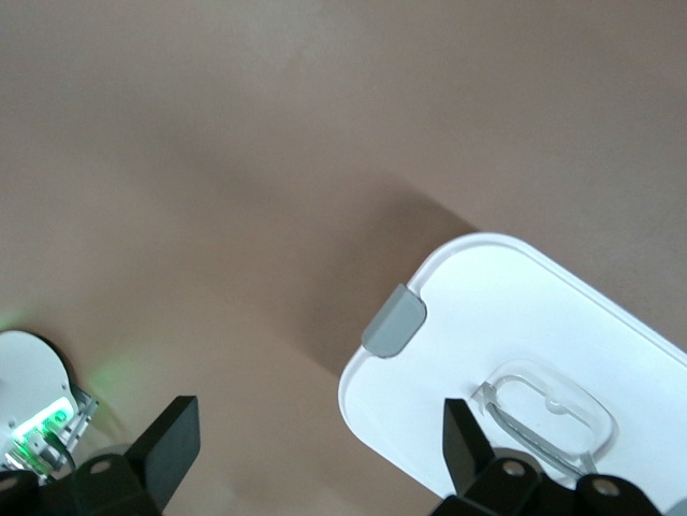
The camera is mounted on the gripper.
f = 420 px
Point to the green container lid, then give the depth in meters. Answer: Not in the image
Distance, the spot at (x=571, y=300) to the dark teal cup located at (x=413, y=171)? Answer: Not in frame
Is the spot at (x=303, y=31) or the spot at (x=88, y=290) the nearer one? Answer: The spot at (x=303, y=31)
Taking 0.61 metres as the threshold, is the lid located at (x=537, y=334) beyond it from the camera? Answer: No
